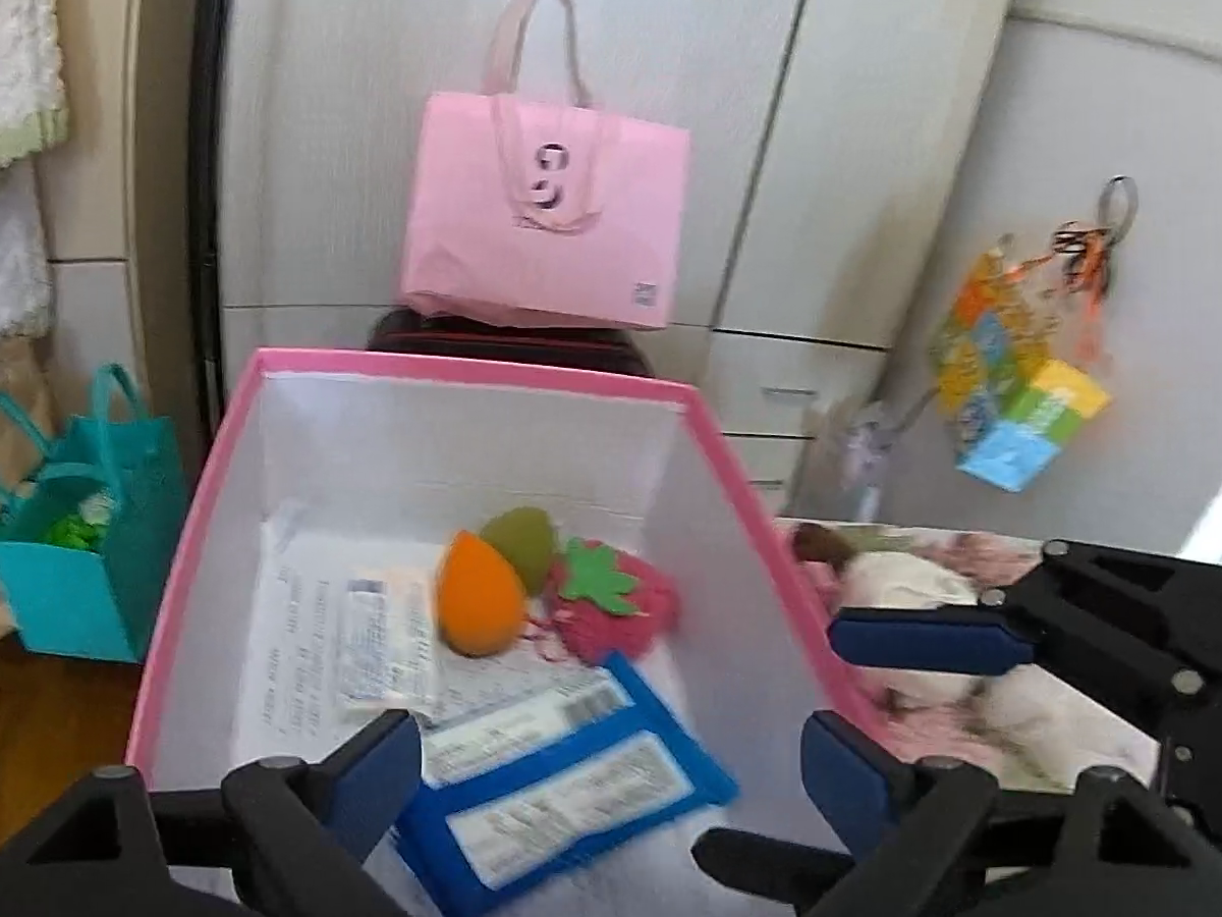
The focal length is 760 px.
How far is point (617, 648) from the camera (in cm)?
33.4
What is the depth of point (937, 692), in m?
0.346
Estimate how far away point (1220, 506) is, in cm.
62.5
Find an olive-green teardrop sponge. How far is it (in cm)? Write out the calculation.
Position in the image: (519, 547)
Edges: (503, 513), (551, 571)
Apparent span = sqrt((551 - 503)**2 + (571 - 513)**2) = 75 px
True span ~ 3.5 cm
Depth = focal length * true span / apparent span = 760 * 3.5 / 75 = 35.5 cm
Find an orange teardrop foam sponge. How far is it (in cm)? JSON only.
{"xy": [478, 599], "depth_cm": 32.5}
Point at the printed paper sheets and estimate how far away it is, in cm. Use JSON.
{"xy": [310, 632], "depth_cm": 32.6}
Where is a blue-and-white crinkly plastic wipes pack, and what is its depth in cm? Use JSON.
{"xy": [557, 800], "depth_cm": 27.0}
